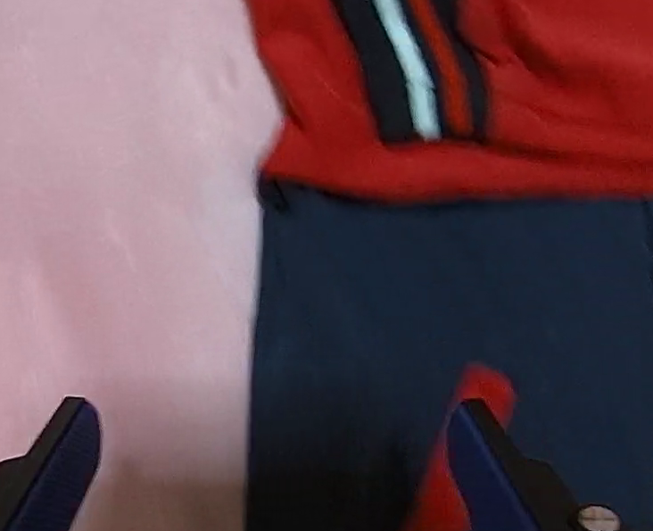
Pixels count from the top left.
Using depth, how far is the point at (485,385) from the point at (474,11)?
126 millimeters.
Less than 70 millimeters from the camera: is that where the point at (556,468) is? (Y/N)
N.
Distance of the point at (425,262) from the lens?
171 millimeters.
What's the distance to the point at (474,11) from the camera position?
175 millimeters.
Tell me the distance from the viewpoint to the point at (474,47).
177 millimeters.
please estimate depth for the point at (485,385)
164 millimeters.
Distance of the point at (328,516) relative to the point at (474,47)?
161 millimeters.
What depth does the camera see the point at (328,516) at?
156 millimeters.
